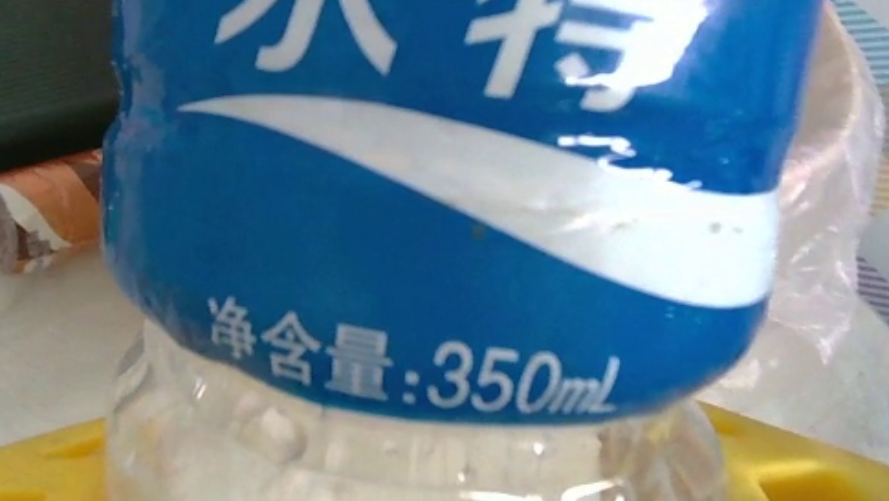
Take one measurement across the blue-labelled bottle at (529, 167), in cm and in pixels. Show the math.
Actual size ≈ 6.5 cm
Edges: (107, 167), (779, 167)
Size in pixels = 779 − 107 = 672 px
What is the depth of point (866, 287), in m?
0.728
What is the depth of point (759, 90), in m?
0.062
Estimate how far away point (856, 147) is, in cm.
22.8
